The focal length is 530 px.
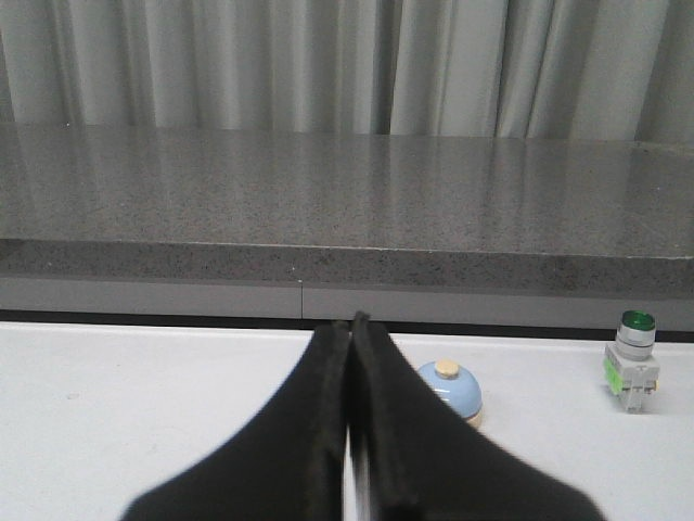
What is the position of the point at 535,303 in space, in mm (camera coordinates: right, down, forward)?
(193, 69, 549)

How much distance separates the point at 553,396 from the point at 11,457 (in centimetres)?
43.4

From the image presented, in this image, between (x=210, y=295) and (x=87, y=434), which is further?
(x=210, y=295)

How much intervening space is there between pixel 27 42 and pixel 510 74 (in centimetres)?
96.2

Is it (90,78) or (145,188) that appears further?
(90,78)

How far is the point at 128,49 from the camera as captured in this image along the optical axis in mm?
1092

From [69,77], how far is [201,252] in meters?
0.79

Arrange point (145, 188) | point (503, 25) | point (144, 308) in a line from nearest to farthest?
point (144, 308), point (145, 188), point (503, 25)

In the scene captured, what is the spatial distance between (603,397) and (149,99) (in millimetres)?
1002

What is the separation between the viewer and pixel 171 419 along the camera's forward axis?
435 mm

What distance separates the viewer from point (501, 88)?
1.06 meters

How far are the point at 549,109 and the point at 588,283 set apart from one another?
0.63m

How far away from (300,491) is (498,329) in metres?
0.53

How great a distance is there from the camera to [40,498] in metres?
0.36

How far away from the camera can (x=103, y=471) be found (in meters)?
0.38

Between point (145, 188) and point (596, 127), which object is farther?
point (596, 127)

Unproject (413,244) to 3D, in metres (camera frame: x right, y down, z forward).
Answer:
(0.067, 0.008, 0.539)

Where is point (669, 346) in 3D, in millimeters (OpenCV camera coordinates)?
(323, 111, 539)

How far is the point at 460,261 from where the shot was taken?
1.726 ft

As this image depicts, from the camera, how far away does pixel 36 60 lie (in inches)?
43.10

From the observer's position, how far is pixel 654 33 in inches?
39.83

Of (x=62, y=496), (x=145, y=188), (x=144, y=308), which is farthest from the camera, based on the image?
(x=145, y=188)

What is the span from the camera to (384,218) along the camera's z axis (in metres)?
0.61
